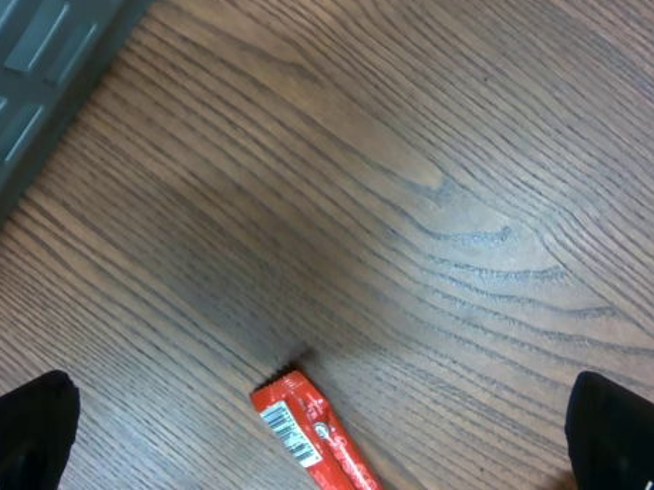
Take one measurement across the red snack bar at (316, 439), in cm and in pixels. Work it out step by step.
Actual size: about 2.7 cm
Endpoints: (296, 457), (339, 422)
Apparent size = sqrt((339 - 296)^2 + (457 - 422)^2) = 55 px
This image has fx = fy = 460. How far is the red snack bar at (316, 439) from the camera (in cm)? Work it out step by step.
Depth = focal length * actual size / apparent size = 460 * 2.7 / 55 = 22.6 cm
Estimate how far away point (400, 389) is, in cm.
22.2
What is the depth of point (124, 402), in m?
0.23
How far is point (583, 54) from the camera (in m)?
0.20
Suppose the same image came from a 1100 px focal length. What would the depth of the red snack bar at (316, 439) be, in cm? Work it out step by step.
Depth = focal length * actual size / apparent size = 1100 * 2.7 / 55 = 54.0 cm
